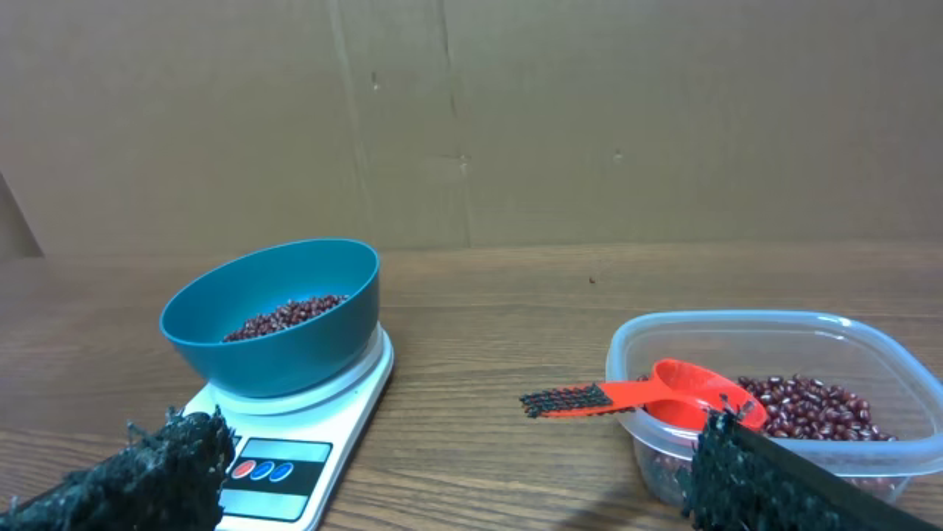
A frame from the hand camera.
Prompt: For the shortest reach from an image edge to the white scale near (x=299, y=429), should the arm enter from the right or left edge?
Response: left

Prompt: If the image centre were the origin and the x-axis pointed right, would the blue bowl near (x=270, y=366)'s x value be negative or positive?
Response: negative

Prompt: Poking the blue bowl near (x=270, y=366) so it moves away from the image's vertical centre line: left or right side?
Response: right

